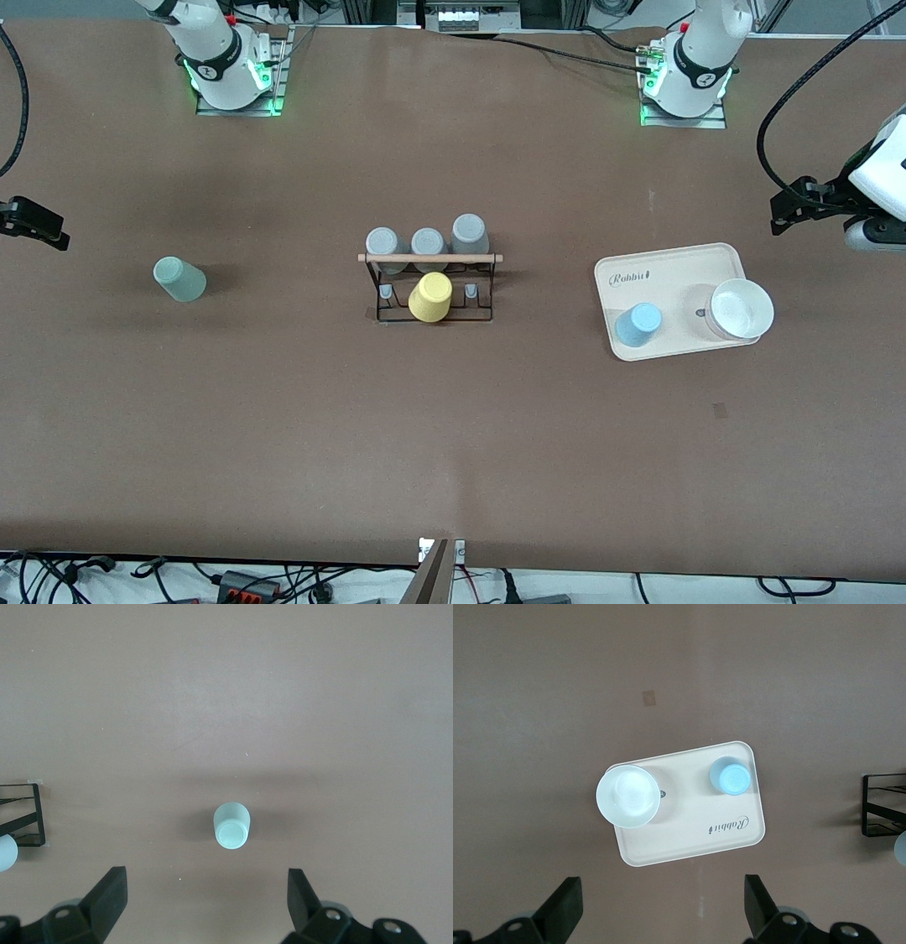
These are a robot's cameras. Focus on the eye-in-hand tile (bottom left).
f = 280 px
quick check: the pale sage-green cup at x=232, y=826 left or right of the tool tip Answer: right
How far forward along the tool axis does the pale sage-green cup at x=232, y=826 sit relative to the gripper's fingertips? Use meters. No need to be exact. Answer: ~0.30 m
